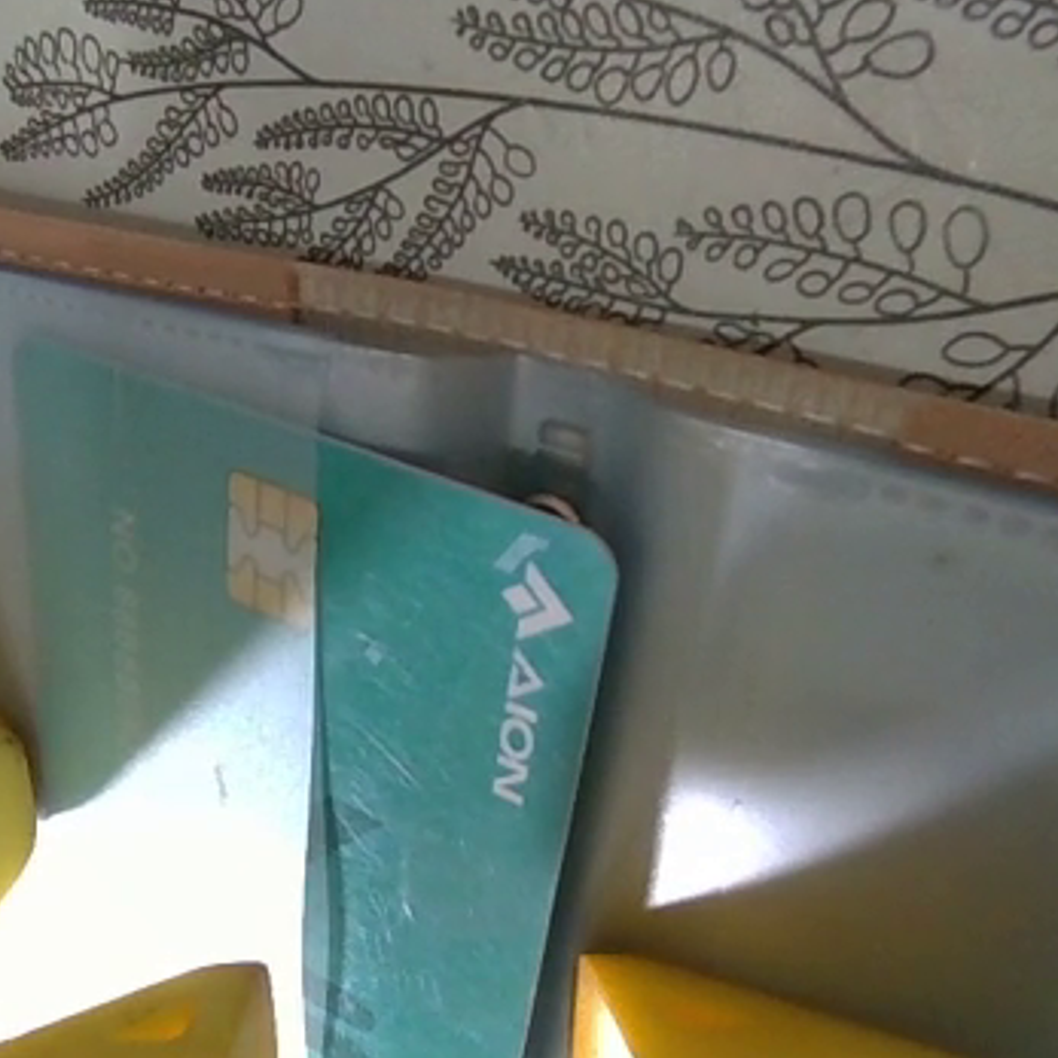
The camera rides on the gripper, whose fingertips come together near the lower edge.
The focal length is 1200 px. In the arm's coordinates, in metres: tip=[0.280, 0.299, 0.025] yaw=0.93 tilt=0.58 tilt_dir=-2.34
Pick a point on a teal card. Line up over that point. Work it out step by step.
Teal card: at (449, 775)
Spot straight below the gripper: (464, 973)
Offset right in the picture: about -0.001 m
Offset up in the picture: about 0.019 m
Picture right, in the arm's axes = (cos(yaw), sin(yaw)) = (cos(0.93), sin(0.93)) = (0.598, 0.802)
Picture up, in the arm's axes = (-sin(yaw), cos(yaw)) = (-0.802, 0.598)
Move = offset right * picture right + offset up * picture up = -0.001 * (0.598, 0.802) + 0.019 * (-0.802, 0.598) = (-0.016, 0.011) m
Target = tip + move = (0.280, 0.299) + (-0.016, 0.011) = (0.264, 0.310) m
Distance to move = sqrt((-0.016)^2 + 0.011^2) = 0.019 m
Lined up already (within 0.02 m)? 0.019 < 0.02, so yes
